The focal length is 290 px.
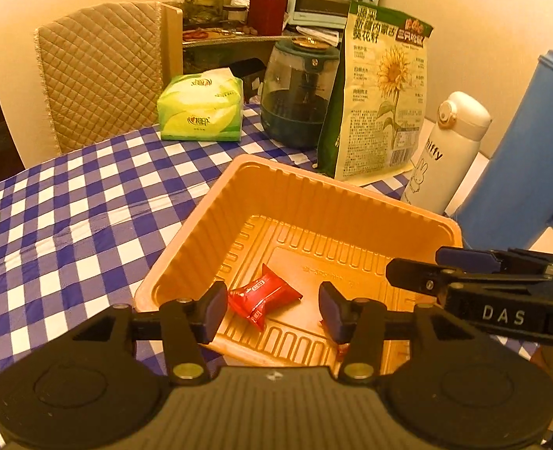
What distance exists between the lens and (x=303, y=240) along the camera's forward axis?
33.9 cm

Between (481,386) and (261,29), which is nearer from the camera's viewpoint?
(481,386)

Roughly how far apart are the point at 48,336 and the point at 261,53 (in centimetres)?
115.4

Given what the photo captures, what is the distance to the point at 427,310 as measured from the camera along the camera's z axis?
0.288ft

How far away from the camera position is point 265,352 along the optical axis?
24.6 centimetres

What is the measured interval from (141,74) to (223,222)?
2.639 feet

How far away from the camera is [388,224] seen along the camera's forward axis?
12.33 inches

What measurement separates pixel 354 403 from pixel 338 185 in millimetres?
279

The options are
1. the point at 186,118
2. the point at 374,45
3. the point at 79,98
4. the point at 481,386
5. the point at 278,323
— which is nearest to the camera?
the point at 481,386

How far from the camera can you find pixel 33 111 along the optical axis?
0.814 metres

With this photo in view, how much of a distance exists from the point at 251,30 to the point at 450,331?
101.7 cm

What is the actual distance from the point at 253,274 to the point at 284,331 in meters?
0.070

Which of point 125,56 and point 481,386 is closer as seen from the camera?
point 481,386

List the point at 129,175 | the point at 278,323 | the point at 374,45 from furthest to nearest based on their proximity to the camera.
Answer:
the point at 129,175 → the point at 374,45 → the point at 278,323

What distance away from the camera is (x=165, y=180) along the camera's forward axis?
1.242ft

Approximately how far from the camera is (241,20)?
0.854 meters

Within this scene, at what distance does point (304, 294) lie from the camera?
11.49 inches

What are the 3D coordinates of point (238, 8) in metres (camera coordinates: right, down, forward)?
(-0.132, -0.759, 0.812)

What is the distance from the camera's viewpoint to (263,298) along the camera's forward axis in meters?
0.253

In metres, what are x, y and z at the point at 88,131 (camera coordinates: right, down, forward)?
(-0.652, -0.319, 0.816)

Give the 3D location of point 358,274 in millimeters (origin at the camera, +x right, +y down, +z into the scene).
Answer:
(91, 55, 314)

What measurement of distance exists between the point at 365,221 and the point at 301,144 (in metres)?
0.186

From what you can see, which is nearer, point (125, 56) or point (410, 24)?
point (410, 24)
